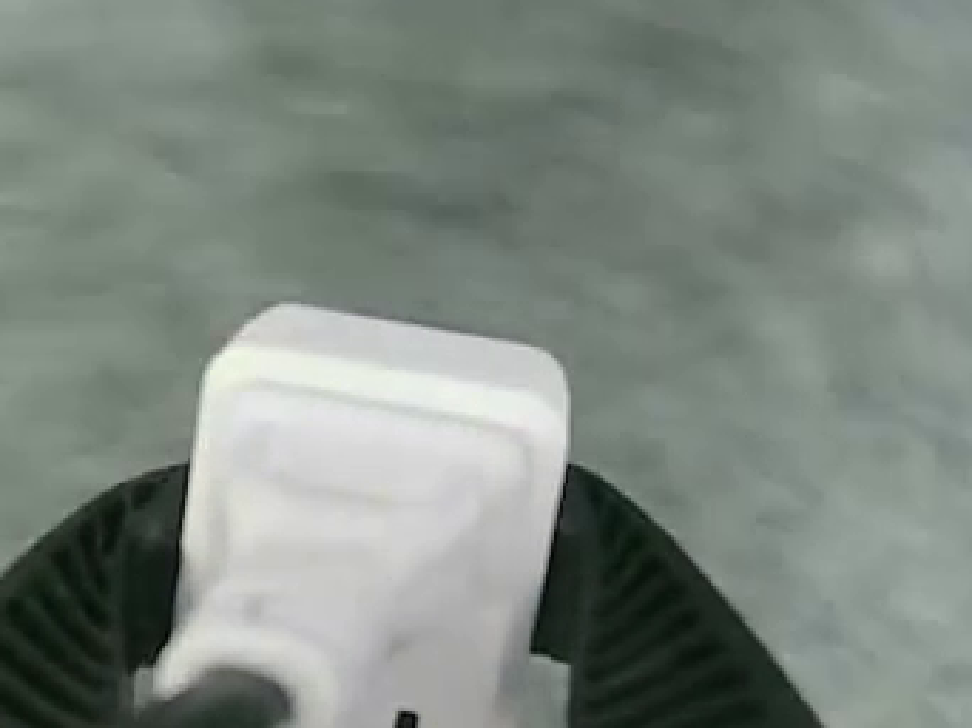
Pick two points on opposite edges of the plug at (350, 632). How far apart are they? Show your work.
True span ≈ 3.2 cm
Edge pixels: (178, 601), (524, 664)
Apparent span = √((524 - 178)² + (664 - 601)²) = 352 px
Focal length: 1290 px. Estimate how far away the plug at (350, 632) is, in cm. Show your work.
Distance = focal length × true span / apparent span = 1290 × 3.2 / 352 = 11.7 cm
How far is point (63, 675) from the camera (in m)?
0.097
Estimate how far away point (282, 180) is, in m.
0.168
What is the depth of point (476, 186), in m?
0.170
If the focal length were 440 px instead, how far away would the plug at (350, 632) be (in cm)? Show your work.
Distance = focal length × true span / apparent span = 440 × 3.2 / 352 = 4.0 cm
